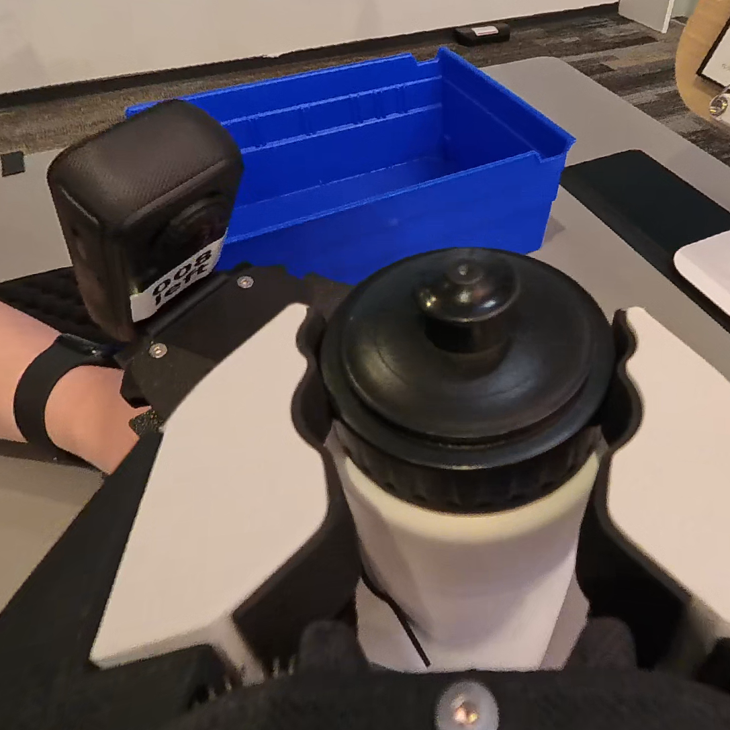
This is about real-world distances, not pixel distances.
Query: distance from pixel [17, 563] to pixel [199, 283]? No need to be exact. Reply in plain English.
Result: The vector from pixel [17, 563] to pixel [199, 283] has a length of 21 cm.
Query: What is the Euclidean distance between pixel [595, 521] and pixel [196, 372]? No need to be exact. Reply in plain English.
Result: The real-world distance between pixel [595, 521] and pixel [196, 372] is approximately 16 cm.
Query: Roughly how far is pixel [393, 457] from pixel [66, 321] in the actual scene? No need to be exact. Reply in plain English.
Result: The 3D distance between pixel [393, 457] and pixel [66, 321] comes to 39 cm.
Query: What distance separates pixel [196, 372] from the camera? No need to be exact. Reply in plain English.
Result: From where the picture was taken, pixel [196, 372] is about 21 cm away.
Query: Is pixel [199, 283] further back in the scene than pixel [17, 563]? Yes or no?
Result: No.
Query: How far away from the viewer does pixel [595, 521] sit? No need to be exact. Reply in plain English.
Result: Pixel [595, 521] sits 7 cm from the camera.
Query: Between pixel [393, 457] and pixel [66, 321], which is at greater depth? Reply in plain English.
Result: Of pixel [393, 457] and pixel [66, 321], the one with the larger depth is pixel [66, 321].
